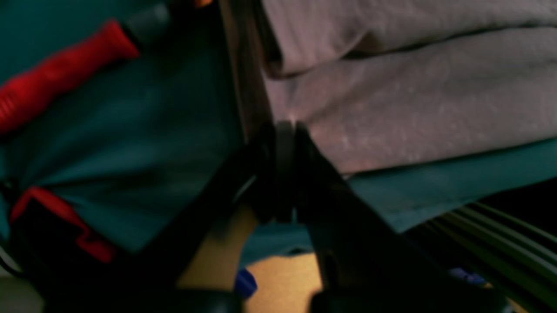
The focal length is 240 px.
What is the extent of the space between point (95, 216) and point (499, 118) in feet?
0.85

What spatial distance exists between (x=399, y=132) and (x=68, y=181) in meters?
0.19

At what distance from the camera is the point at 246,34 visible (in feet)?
0.38

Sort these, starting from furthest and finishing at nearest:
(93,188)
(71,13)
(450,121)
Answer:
(450,121) → (93,188) → (71,13)

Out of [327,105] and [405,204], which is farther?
[405,204]

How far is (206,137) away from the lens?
0.435 feet

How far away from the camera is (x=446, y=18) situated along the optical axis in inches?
5.44

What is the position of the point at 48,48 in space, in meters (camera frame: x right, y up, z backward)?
(-0.108, 0.051, -0.106)

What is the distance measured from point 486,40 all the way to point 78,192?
0.26 m

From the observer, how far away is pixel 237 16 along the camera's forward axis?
0.12m

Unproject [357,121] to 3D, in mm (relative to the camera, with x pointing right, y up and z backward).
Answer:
(46, 23, -146)

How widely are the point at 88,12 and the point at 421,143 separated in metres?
0.20

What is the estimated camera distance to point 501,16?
0.15 metres

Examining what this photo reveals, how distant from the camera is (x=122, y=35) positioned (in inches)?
4.19

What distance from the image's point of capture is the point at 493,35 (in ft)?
0.49

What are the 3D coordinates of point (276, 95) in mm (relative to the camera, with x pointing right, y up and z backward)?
(-4, 34, -125)

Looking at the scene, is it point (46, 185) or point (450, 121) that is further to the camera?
point (450, 121)

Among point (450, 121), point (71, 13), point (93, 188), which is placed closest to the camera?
point (71, 13)

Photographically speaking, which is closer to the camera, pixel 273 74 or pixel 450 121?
pixel 273 74

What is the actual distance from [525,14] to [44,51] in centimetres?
27.2

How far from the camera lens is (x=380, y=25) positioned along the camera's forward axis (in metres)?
0.13

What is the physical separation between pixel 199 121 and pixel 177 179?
3.6 centimetres

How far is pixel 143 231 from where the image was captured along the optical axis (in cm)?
12.8
